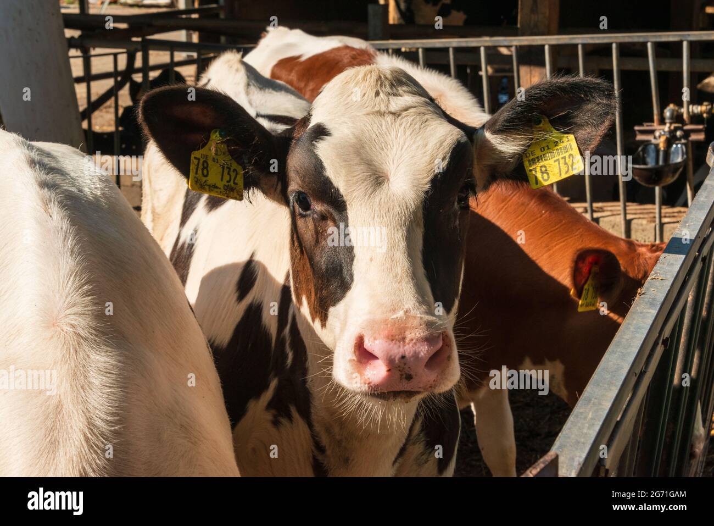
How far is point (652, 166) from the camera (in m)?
4.461
